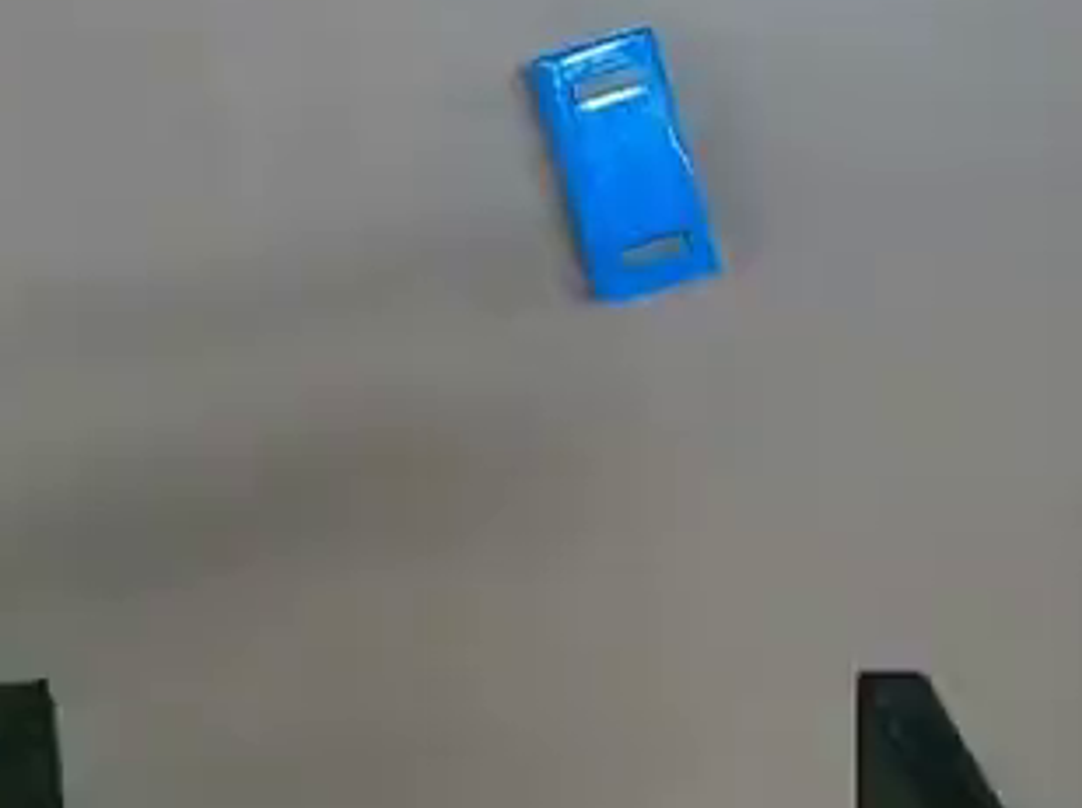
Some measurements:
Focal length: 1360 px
<question>Tell me the distance from the viewpoint to the small blue block eraser. I need it in inches. Digits only.</question>
<answer>22.1</answer>
<question>Does the width of the small blue block eraser exceed 4 inches? True or false?</question>
<answer>false</answer>
<question>Please, the length of the small blue block eraser? I need it in inches. Digits only.</question>
<answer>4.2</answer>
